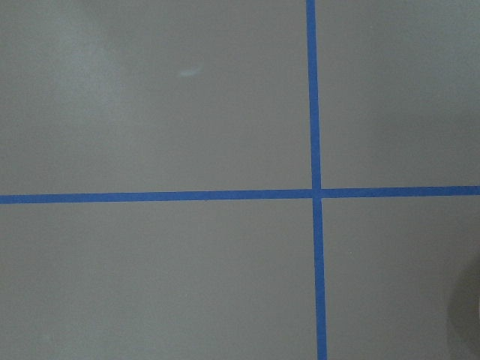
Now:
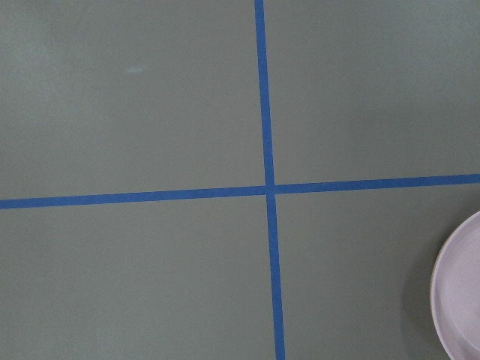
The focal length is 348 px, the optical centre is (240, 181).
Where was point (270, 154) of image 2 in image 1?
[317, 158]
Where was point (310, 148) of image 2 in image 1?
[359, 153]
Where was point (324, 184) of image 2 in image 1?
[371, 189]
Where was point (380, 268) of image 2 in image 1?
[427, 277]
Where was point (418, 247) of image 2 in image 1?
[467, 257]
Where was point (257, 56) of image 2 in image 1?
[307, 61]
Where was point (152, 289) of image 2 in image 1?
[198, 285]
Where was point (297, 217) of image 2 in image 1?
[343, 222]
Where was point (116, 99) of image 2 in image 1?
[169, 101]
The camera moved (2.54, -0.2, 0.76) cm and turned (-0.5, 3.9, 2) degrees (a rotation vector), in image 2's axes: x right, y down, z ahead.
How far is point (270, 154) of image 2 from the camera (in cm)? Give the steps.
Match in image 1: (317, 158)
Lens distortion: small
With the camera's turn undone = (317, 158) rotated by (0.5, -3.9, -2) degrees = (292, 153)
Shift in x = 292 - 270 = 22 px
Pixels from centre = 292 - 240 = 52 px
Depth = (focal length * move right - pixels from centre * move ahead) / shift = (348 * 2.54 - 52 * 0.76) / 22 = (883.92 - 39.52) / 22 = 844.4 / 22 = 38.4 cm
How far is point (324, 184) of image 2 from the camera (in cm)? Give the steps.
Match in image 1: (371, 189)
Lens distortion: small
With the camera's turn undone = (371, 189) rotated by (0.5, -3.9, -2) degrees = (345, 182)
Shift in x = 345 - 324 = 21 px
Pixels from centre = 345 - 240 = 105 px
Depth = (focal length * move right - pixels from centre * move ahead) / shift = (348 * 2.54 - 105 * 0.76) / 21 = (883.92 - 79.8) / 21 = 804.12 / 21 = 38.3 cm
